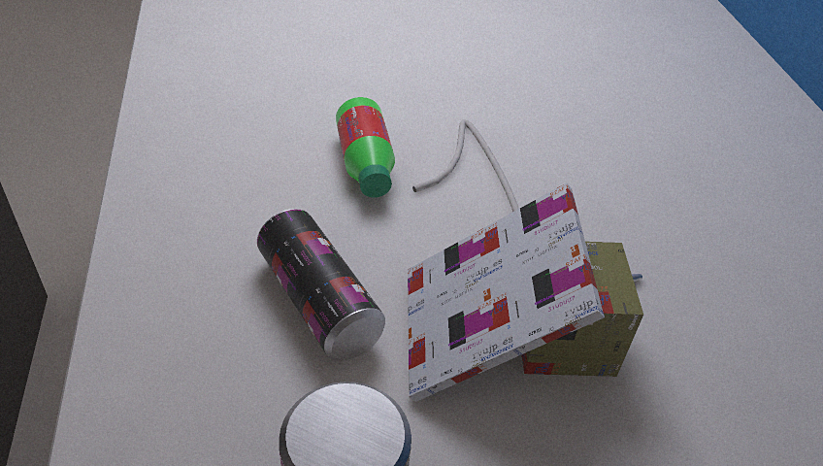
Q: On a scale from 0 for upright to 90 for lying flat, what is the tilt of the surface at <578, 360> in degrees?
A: 0
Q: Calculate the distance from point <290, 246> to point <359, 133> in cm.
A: 16.7
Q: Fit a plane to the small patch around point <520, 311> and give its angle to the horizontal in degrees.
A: 42
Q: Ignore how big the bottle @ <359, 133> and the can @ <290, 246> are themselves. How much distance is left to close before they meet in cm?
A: 6.7
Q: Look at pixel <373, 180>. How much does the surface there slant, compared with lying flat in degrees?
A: 89
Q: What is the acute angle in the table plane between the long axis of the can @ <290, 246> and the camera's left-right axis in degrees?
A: 58
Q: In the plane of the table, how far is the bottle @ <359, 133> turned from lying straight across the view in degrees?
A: 79
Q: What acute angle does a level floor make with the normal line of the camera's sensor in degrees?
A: 44
